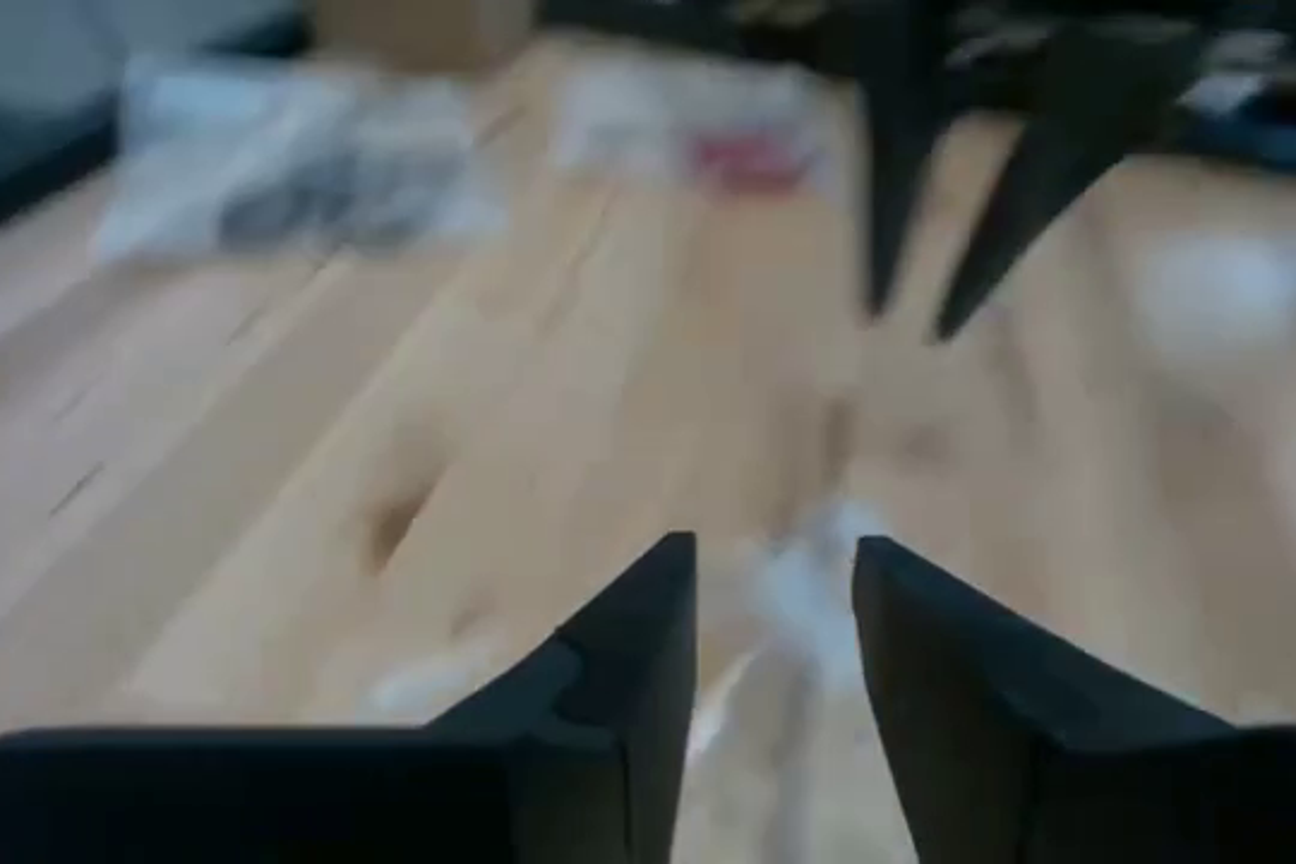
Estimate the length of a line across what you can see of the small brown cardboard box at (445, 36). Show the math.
True size ~ 13.0 cm
Edge pixels: (315, 36), (529, 36)
Size in the image = 529 - 315 = 214 px
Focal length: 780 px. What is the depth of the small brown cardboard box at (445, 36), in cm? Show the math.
Distance from the camera = focal length * true size / size in the image = 780 * 13.0 / 214 = 47.4 cm
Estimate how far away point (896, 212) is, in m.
0.204
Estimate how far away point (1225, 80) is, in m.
0.182
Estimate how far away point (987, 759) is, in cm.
6.8
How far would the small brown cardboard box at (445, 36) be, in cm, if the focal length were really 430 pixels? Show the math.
Distance from the camera = focal length * true size / size in the image = 430 * 13.0 / 214 = 26.1 cm
